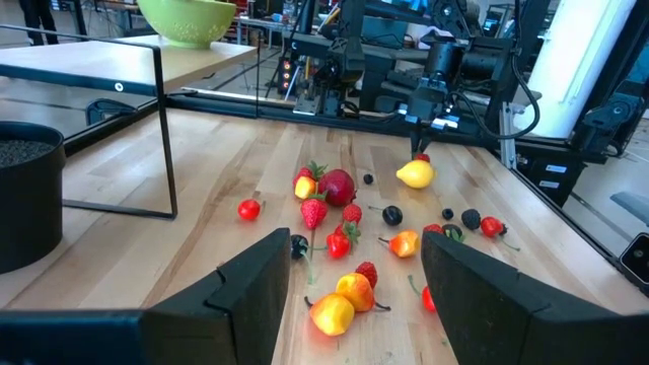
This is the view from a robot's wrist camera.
Is the lemon leftward or rightward of the gripper?
right

Teleop check — nudging the hand 300 mm forward, would it still be short of the lemon?
yes

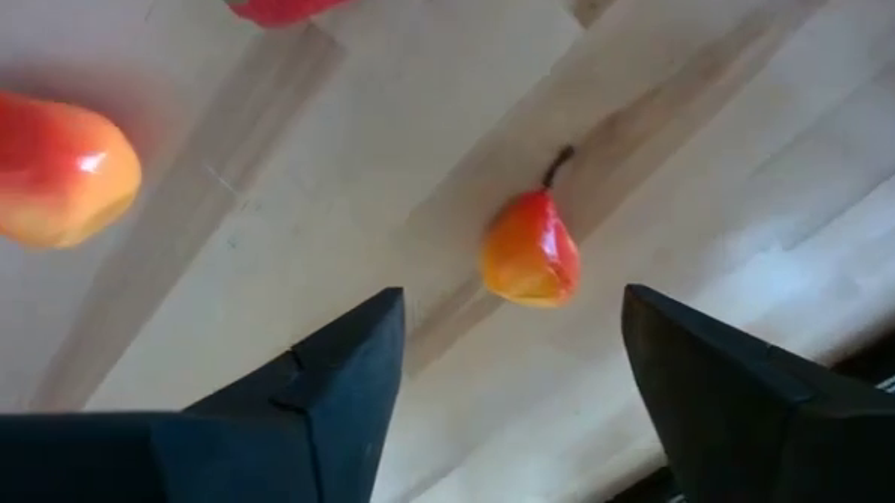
Teleop check — nudging the hand 98 mm forward, would it still be short of the small pear-shaped fruit at (530, 250)?
no

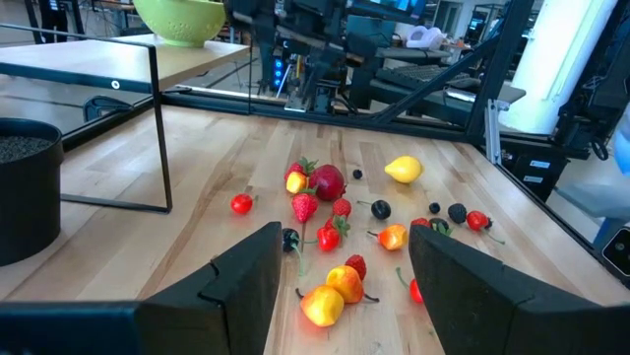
Teleop check — nudging the hand 440 mm forward, would it still be short of the fruit at (330, 232)?
no

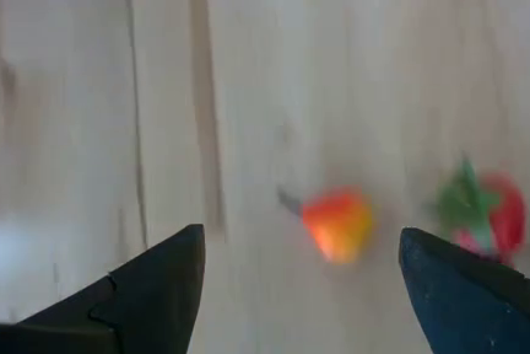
Teleop check — nudging the hand 100 mm forward, would it still be short of the small orange fruit?
no

